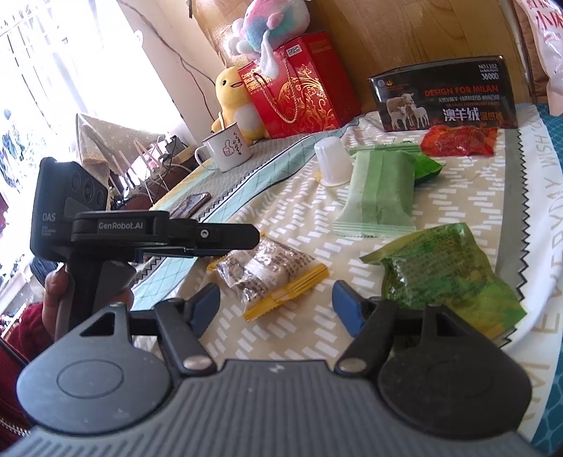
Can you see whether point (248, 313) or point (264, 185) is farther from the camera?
It's point (264, 185).

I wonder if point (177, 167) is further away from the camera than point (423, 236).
yes

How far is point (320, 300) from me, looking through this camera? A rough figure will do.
It's about 6 inches away.

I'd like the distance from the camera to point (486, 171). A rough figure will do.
Approximately 6 inches.

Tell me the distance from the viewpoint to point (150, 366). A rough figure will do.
2 inches.

